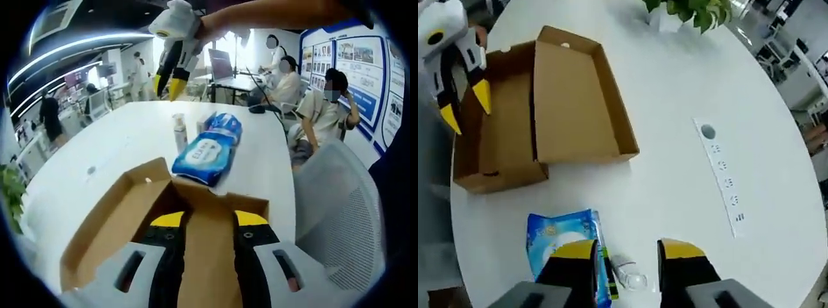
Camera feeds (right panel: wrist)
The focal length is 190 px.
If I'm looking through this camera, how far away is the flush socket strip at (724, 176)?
about 14.4 inches
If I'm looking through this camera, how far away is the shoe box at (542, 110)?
about 10.4 inches
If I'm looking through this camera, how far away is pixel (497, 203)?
about 10.6 inches
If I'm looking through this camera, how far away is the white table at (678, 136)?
about 15.1 inches
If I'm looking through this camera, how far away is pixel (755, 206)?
about 13.7 inches
